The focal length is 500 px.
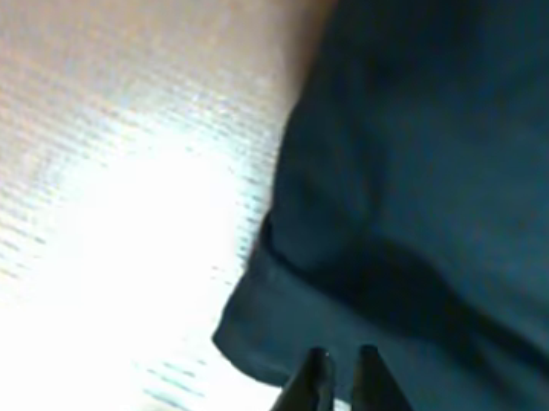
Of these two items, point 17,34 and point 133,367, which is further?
point 133,367

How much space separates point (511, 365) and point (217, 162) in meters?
0.14

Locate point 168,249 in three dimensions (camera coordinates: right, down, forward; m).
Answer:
(-0.039, 0.017, 0.194)

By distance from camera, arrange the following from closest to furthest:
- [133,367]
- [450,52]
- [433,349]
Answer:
[450,52] < [433,349] < [133,367]

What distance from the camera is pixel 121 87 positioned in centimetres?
17.7

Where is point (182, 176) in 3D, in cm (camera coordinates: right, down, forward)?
(-3.3, -1.1, 18.5)

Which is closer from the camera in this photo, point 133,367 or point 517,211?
point 517,211

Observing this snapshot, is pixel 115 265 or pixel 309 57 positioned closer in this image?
pixel 309 57

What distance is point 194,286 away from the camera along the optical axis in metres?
0.20

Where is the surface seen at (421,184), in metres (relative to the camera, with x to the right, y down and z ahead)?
(0.053, -0.008, 0.175)

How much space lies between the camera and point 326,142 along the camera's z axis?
0.583ft

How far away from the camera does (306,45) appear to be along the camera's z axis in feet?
0.56

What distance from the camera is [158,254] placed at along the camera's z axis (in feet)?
0.64

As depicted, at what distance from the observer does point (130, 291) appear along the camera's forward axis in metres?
0.20

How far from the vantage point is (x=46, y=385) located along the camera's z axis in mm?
213

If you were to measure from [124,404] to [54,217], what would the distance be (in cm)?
8.4

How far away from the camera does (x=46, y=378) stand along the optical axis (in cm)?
21.2

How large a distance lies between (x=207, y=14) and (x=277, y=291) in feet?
0.33

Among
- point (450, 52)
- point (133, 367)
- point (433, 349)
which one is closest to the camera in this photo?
point (450, 52)

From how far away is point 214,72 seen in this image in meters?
0.17

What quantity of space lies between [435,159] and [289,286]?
0.234ft

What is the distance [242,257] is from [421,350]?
0.254 ft
